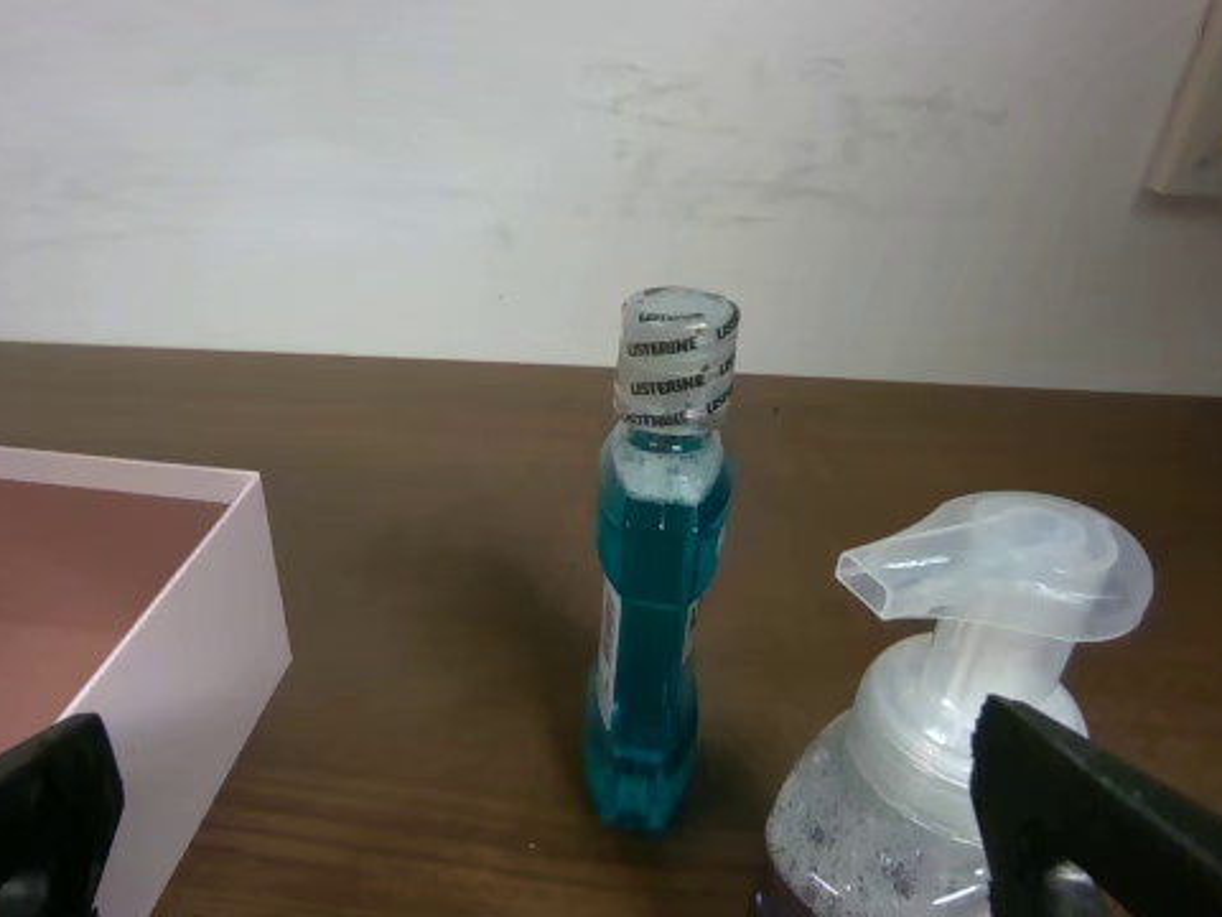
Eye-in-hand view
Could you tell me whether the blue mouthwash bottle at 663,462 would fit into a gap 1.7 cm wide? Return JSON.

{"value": false}

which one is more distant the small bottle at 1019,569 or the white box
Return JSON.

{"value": "white box"}

